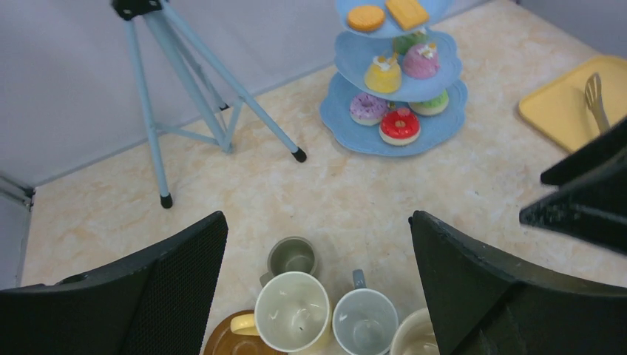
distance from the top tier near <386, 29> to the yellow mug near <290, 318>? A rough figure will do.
about 16 in
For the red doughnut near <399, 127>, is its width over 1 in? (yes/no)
yes
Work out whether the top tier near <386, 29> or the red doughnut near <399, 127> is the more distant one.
the red doughnut
